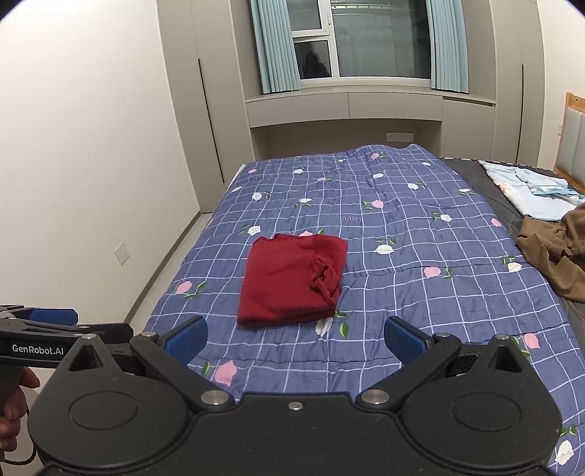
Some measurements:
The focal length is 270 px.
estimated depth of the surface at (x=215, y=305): 0.574 m.
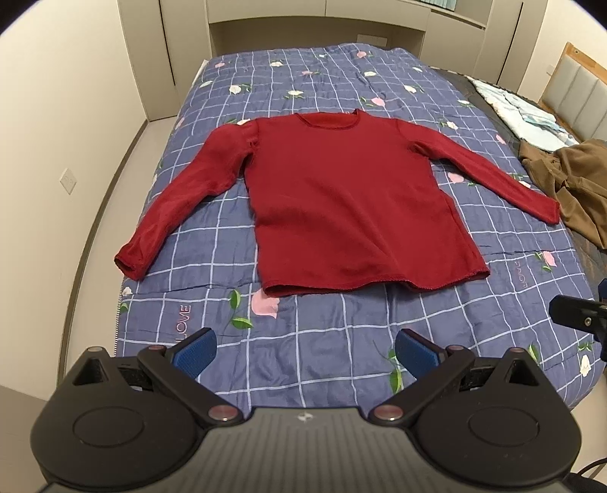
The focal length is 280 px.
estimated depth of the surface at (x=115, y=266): 1.007 m.
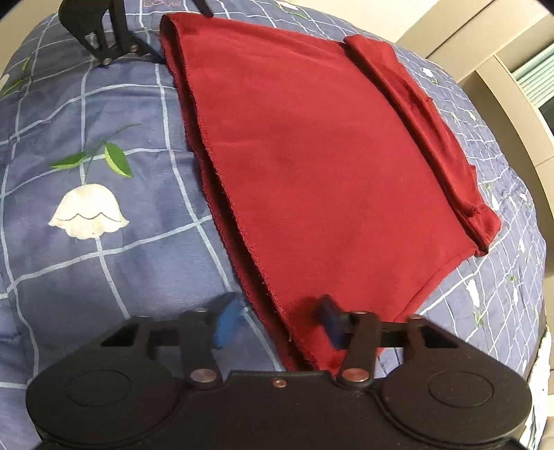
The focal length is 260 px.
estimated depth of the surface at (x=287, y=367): 0.146 m.
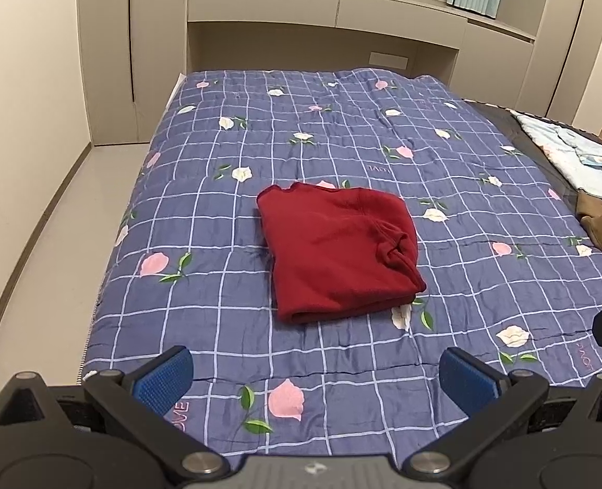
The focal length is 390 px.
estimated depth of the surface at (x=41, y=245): 1.257 m.
